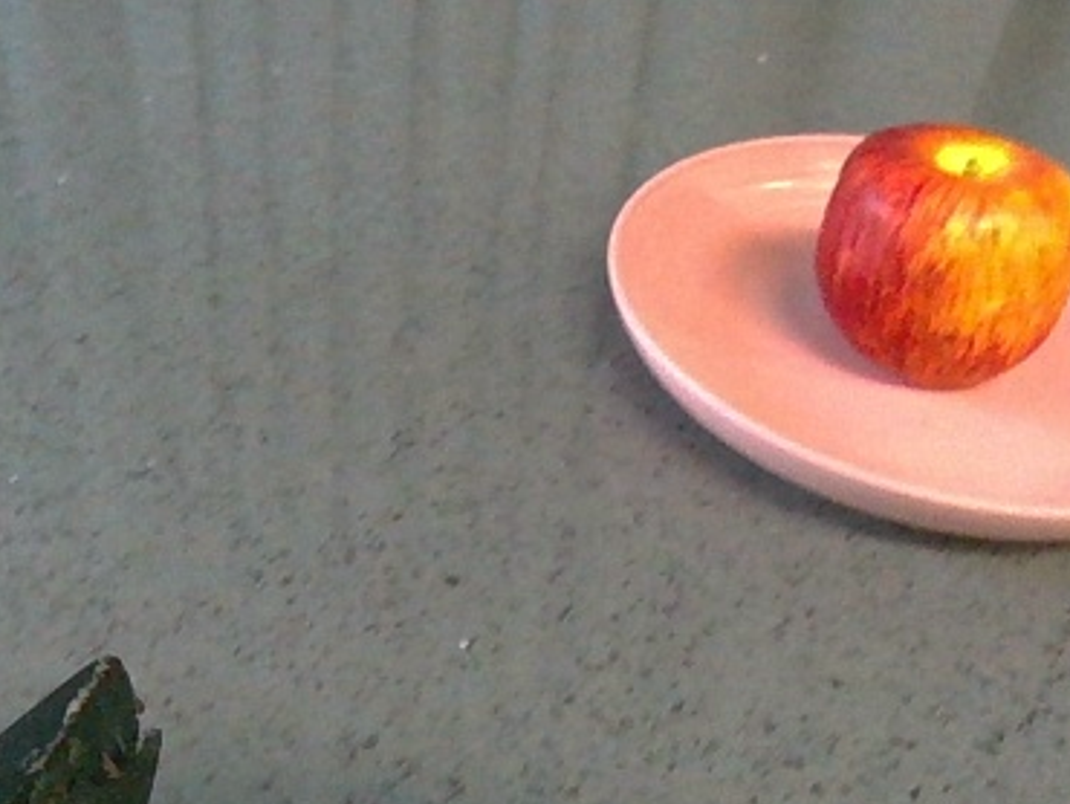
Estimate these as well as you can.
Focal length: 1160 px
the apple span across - 6.8 centimeters
